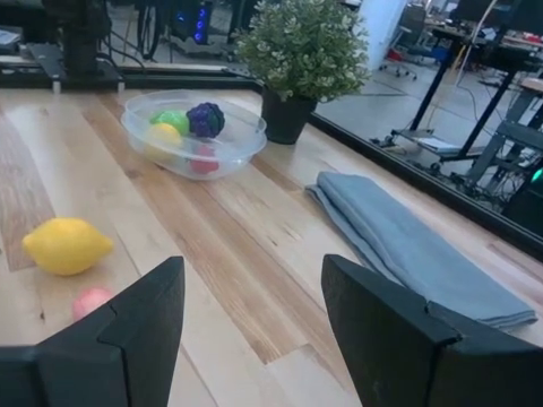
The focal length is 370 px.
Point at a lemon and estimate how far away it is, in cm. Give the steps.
Position in the image: (66, 244)
Opposite edges: (39, 266), (91, 226)
Span in pixels = sqrt((91 - 39)^2 + (266 - 226)^2) = 66 px
Actual span ≈ 4.5 cm
Distance from the camera = focal length * actual span / span in pixels = 370 * 4.5 / 66 = 25.2 cm
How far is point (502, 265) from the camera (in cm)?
41.5
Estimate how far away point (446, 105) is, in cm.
351.5
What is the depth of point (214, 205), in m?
0.403
